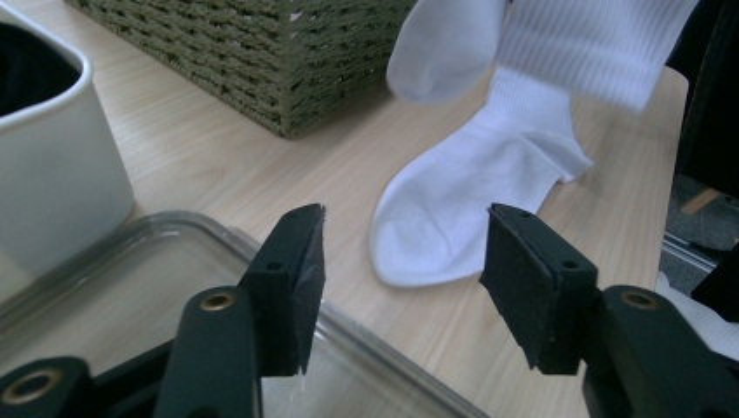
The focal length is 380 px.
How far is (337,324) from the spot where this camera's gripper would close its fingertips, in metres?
0.076

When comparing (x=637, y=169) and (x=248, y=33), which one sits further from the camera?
(x=637, y=169)

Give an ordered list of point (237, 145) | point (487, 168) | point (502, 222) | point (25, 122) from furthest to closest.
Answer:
point (487, 168), point (237, 145), point (25, 122), point (502, 222)

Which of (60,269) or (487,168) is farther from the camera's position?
(487,168)

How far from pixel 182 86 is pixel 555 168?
0.262 metres

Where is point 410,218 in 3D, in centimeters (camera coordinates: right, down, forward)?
(2.3, 0.5, 21.4)

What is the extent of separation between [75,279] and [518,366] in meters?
0.199

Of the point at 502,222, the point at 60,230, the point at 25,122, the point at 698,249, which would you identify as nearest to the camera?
the point at 502,222

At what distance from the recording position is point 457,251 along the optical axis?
0.660 feet

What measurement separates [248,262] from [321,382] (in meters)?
0.065

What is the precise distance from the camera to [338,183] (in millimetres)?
227

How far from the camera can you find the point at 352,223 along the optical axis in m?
0.209

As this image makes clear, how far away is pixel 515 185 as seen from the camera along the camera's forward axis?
0.246 m

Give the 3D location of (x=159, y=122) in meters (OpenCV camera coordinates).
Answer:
(-0.132, -0.054, 0.236)

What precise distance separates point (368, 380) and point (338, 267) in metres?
0.056

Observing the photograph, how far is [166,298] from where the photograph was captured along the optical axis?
0.540ft

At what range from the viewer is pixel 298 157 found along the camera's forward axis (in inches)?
9.25

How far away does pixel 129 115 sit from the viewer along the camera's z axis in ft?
0.776

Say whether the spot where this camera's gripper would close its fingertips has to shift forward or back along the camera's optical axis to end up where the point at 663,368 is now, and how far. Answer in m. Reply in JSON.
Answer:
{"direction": "back", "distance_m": 0.065}

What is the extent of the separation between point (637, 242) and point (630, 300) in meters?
0.213

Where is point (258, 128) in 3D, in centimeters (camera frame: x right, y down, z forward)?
(-7.3, -5.3, 24.7)

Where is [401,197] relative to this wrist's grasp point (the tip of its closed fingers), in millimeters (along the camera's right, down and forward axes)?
(9, -14, 111)

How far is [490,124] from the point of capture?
0.285 metres

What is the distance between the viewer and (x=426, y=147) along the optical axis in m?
0.261

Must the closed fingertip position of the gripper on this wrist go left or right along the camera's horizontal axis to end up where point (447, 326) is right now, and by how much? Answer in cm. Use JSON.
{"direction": "right", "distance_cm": 2.7}

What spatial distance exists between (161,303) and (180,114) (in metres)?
0.135

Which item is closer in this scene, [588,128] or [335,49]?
[335,49]
